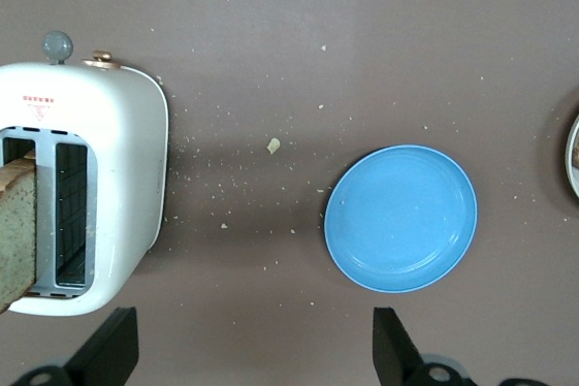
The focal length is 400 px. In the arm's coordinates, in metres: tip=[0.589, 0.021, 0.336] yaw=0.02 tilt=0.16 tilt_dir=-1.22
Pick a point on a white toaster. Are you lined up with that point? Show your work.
White toaster: pixel (129, 160)
Going straight down, the gripper lands at: (259, 149)
Gap right in the picture ≈ -0.112 m
Gap up in the picture ≈ 0.024 m (as if seen from straight overhead; perspective puts the point's pixel below the landing spot)
Picture right, in the arm's axes = (cos(yaw), sin(yaw)) = (cos(0.02), sin(0.02)) = (1.000, 0.020)
Picture up, in the arm's axes = (-sin(yaw), cos(yaw)) = (-0.020, 1.000)
Move = gap right * picture right + gap up * picture up = -0.112 * (1.000, 0.020) + 0.024 * (-0.020, 1.000) = (-0.112, 0.022) m
Target = tip + move = (0.589, 0.021) + (-0.112, 0.022) = (0.477, 0.043) m
Length of the move = sqrt((-0.112)^2 + 0.022^2) = 0.114 m
Lined up (within 0.02 m)? 0.114 >= 0.02, so no
